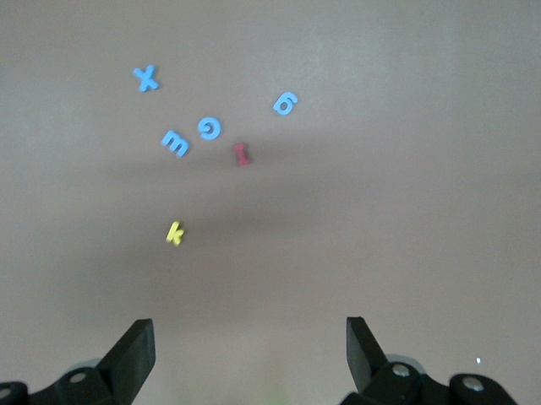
Q: camera to the spot at (104, 225) distance pls
Use a full sentence.
A: From the viewpoint of this photo, the spot at (104, 225) is 53.0 centimeters away.
Q: Camera distance of the spot at (298, 294)? Use a full sentence.
A: The spot at (298, 294) appears at a camera distance of 55.5 centimeters.
Q: Give me the depth of the spot at (320, 268). Use a full sentence.
A: In camera coordinates, the spot at (320, 268) has a depth of 54.1 centimeters.
Q: How much is the distance from the spot at (58, 310) to the spot at (320, 268)? Use a full sentence.
A: As the crow flies, the spot at (58, 310) to the spot at (320, 268) is 46.8 centimeters.
Q: State how much farther from the camera the spot at (58, 310) is than the spot at (383, 386). Use a full sentence.
A: From the viewpoint, the spot at (58, 310) is farther than the spot at (383, 386) by approximately 47.9 centimeters.
